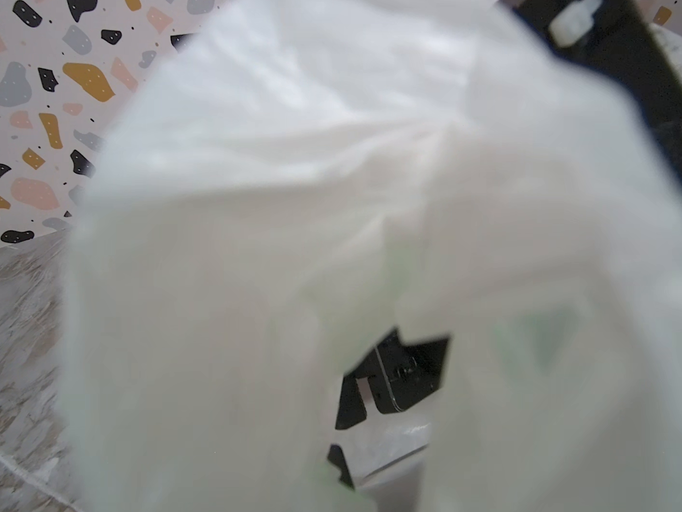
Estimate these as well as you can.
Question: I'm trying to figure out if the spot at [49, 489] or the spot at [29, 358] is closer to the camera. Which?
Answer: The spot at [49, 489]

Question: I'm trying to figure out if the spot at [678, 95] or the spot at [6, 235] is closer to the camera. Which?
Answer: The spot at [678, 95]

Question: I'm trying to figure out if the spot at [31, 217] or the spot at [78, 1] is closer to the camera. Which?
Answer: The spot at [78, 1]

Question: I'm wondering how far the spot at [78, 1] is from the spot at [6, 235].
Answer: 382 mm

Question: Estimate depth: the spot at [16, 288].
Answer: 439 mm

Question: how far is the spot at [29, 358] from the spot at [49, 489] in real life
Answer: 168 mm

